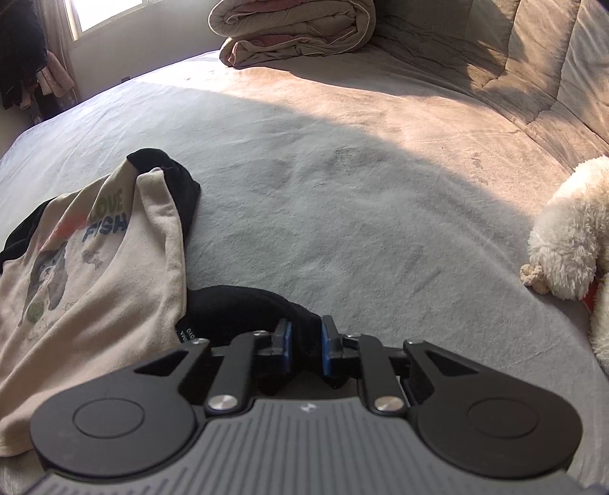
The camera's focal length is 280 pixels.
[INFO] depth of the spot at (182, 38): 159.7 cm
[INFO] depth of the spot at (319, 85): 49.7 cm
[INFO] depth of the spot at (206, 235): 26.5 cm
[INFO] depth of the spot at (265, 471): 3.8 cm
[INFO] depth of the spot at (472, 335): 17.7 cm
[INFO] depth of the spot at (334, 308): 20.7 cm
